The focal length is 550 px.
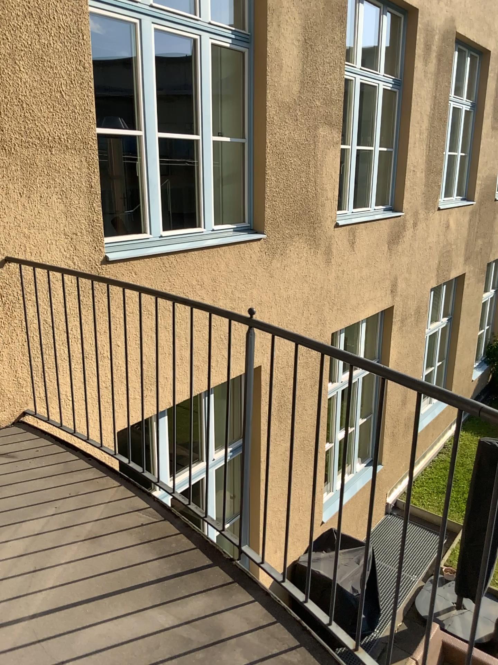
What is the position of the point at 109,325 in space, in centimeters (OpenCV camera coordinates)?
(-99, -4, 386)

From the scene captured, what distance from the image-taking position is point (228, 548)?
229 centimetres

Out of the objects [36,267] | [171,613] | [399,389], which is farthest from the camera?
[36,267]

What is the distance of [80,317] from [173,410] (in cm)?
159

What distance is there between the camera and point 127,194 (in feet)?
13.6

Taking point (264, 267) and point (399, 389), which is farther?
point (264, 267)

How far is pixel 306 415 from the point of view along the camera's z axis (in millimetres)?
1866

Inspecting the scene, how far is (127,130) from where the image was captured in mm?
4000

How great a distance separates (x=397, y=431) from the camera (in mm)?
1506

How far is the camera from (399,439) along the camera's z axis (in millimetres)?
1504

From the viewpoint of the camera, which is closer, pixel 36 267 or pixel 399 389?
pixel 399 389

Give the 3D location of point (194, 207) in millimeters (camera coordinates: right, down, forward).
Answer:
(-458, -1012, 4555)

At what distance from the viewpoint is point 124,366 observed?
4.03 m

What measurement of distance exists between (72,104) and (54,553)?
2550 millimetres

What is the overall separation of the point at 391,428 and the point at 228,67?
402 cm

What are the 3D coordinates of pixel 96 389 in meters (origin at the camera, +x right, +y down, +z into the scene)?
(-1.09, 0.42, 3.90)

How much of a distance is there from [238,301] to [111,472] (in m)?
2.29

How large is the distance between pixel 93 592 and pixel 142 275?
2.47 meters

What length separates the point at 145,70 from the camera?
12.9ft

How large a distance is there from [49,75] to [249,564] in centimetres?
286

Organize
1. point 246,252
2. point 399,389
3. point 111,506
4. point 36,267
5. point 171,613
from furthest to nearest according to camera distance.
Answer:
point 246,252, point 36,267, point 111,506, point 171,613, point 399,389

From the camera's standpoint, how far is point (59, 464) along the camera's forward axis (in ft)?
9.62

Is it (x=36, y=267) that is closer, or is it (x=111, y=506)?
(x=111, y=506)
